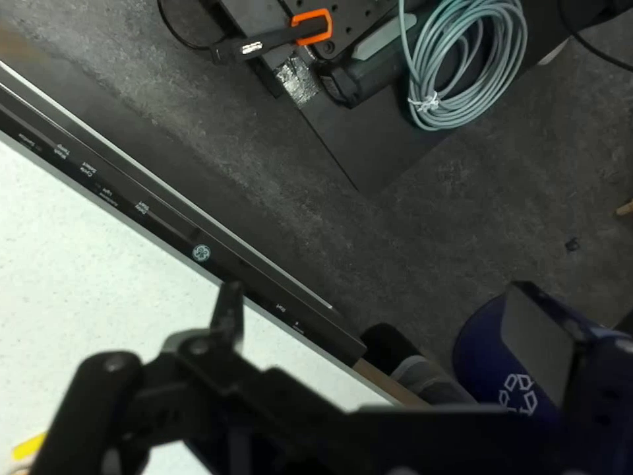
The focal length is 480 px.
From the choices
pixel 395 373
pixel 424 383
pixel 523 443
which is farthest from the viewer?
pixel 395 373

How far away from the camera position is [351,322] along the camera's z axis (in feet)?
5.448

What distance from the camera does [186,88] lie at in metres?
1.243

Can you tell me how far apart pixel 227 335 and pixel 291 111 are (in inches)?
50.19

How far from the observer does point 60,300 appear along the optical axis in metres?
0.465

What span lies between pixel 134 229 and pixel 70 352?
15.1 centimetres

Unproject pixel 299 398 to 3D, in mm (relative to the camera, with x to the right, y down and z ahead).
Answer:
(-3, 30, 90)

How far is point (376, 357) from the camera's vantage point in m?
1.556

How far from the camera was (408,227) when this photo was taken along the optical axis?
1.590 m

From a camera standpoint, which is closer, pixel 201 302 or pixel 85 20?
pixel 201 302

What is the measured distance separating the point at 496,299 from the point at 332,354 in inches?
50.81

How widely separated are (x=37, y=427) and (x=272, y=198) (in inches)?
38.63

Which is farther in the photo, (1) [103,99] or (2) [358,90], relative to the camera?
(1) [103,99]

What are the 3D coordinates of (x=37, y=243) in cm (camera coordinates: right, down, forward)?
(-26.3, 0.6, 43.7)

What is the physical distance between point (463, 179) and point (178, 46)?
3.120 ft

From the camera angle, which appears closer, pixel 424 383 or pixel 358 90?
pixel 358 90

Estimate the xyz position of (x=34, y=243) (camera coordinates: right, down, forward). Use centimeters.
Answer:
(-26.6, 0.6, 43.6)

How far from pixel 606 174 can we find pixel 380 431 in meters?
1.934

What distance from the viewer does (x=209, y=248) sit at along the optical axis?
556mm

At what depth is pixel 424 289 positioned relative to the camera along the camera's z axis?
170.2cm

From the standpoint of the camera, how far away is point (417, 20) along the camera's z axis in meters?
0.484

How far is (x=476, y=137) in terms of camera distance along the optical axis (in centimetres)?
154.4

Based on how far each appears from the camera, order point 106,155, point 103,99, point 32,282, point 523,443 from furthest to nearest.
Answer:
1. point 103,99
2. point 106,155
3. point 32,282
4. point 523,443
